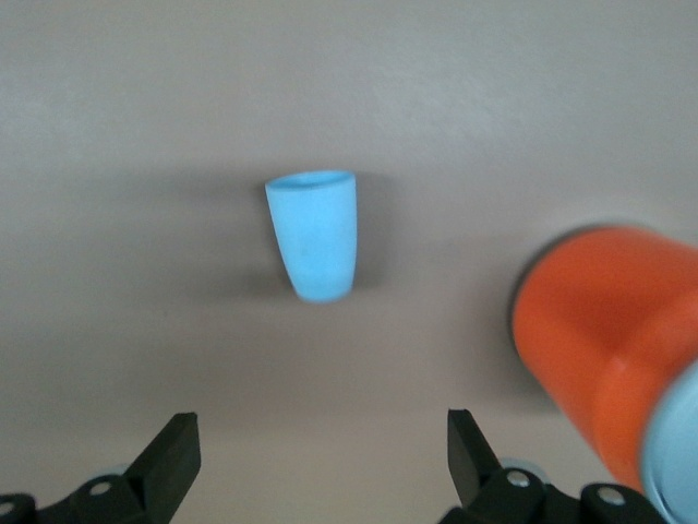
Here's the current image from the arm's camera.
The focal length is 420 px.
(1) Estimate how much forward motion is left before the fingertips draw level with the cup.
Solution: 19.2 cm
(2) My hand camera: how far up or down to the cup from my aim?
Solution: 6.2 cm up
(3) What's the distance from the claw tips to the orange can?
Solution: 21.4 cm
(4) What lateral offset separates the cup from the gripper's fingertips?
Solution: 1.8 cm left
